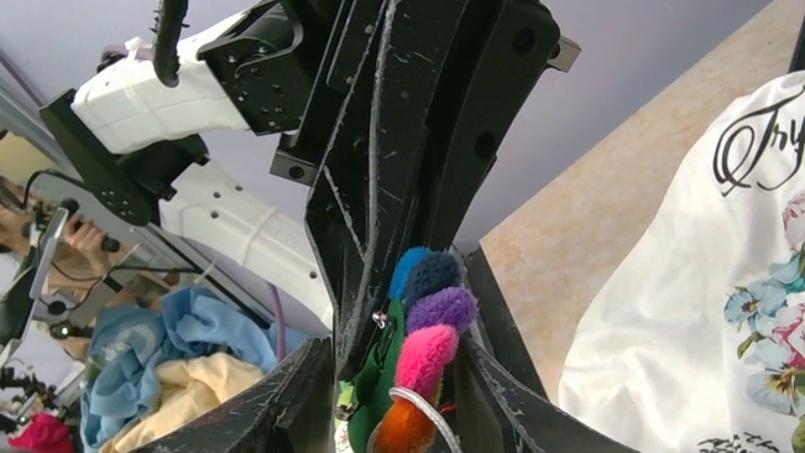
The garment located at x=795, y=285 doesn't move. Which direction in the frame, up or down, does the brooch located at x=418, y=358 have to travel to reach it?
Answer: up
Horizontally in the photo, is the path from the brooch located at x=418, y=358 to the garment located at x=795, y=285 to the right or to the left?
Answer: right
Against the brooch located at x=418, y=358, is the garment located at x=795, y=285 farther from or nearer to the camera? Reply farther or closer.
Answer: farther
